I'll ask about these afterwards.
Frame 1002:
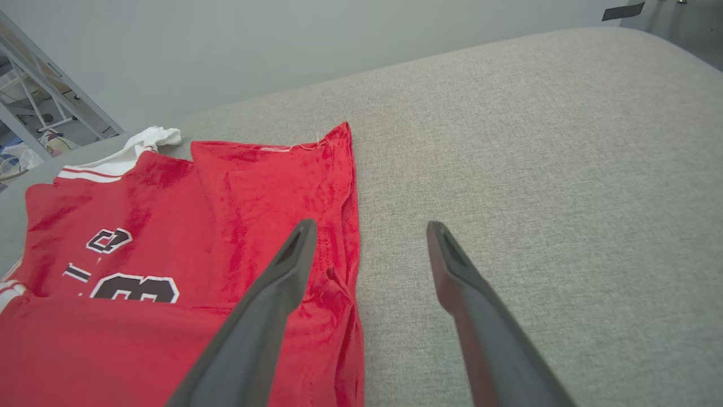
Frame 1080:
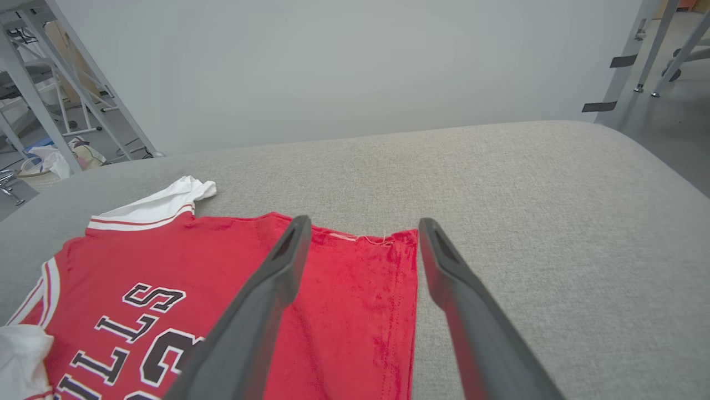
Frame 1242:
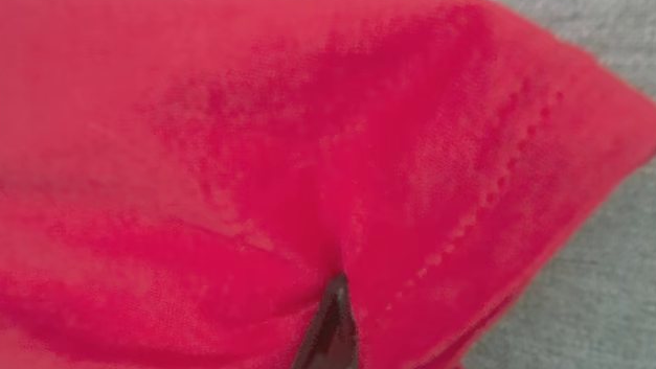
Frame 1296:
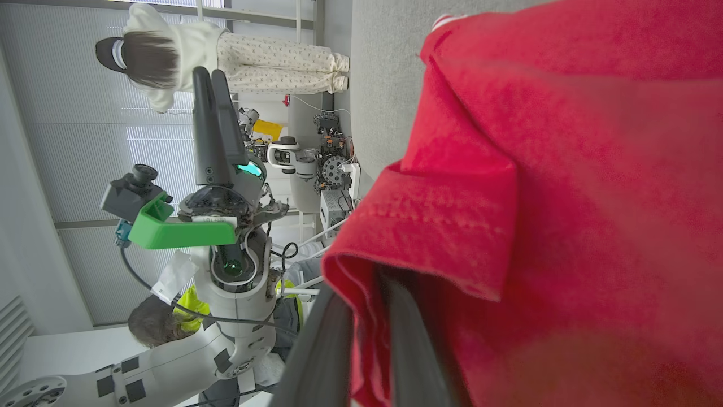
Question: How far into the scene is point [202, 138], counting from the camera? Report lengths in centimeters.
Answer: 20.6 cm

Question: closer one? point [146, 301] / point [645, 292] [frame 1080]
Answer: Point [645, 292]

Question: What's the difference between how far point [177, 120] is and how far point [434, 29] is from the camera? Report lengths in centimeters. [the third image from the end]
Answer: 22.6 cm

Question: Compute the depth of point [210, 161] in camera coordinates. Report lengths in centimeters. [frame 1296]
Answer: 20.8 cm

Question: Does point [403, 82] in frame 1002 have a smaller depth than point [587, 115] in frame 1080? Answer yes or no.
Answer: Yes

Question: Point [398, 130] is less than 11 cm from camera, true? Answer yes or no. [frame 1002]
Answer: No

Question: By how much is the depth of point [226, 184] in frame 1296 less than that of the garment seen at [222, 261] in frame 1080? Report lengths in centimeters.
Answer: 4.8 cm

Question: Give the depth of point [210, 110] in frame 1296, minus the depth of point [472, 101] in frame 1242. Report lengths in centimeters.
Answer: 12.2 cm

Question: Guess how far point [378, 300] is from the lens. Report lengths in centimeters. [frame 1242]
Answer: 8.1 cm

